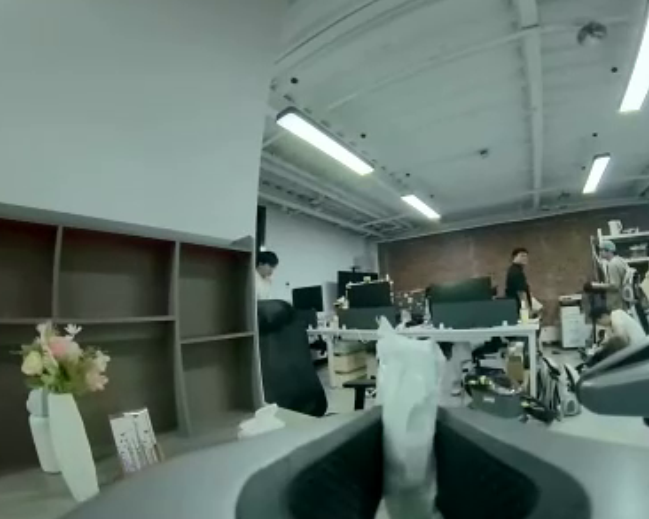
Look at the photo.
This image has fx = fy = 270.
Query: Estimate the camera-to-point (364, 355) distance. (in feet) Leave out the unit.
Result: 11.6
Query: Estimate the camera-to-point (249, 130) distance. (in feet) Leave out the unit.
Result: 3.8
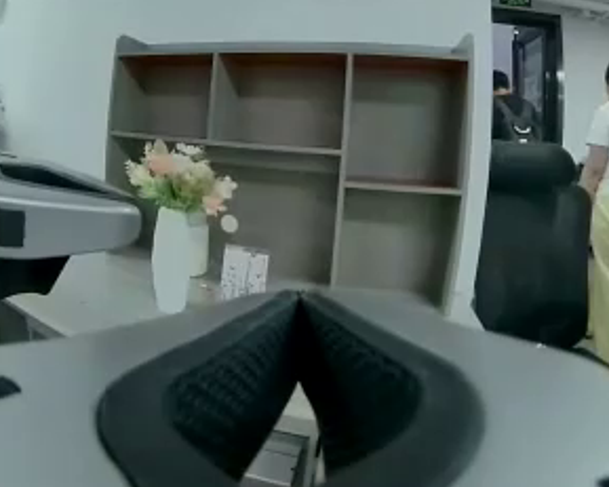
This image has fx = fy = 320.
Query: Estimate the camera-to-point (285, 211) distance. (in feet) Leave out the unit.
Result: 2.7
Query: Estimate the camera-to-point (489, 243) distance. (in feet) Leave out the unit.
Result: 3.3
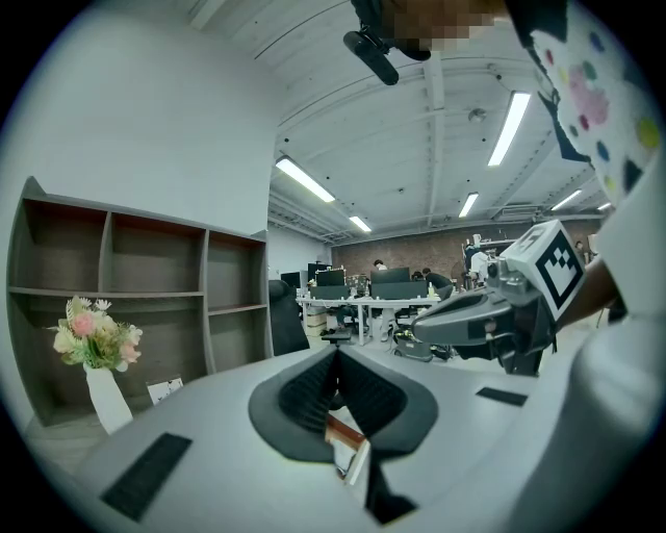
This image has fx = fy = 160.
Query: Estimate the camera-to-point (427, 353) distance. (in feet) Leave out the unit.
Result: 5.3
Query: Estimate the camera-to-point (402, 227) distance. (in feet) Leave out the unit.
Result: 15.6
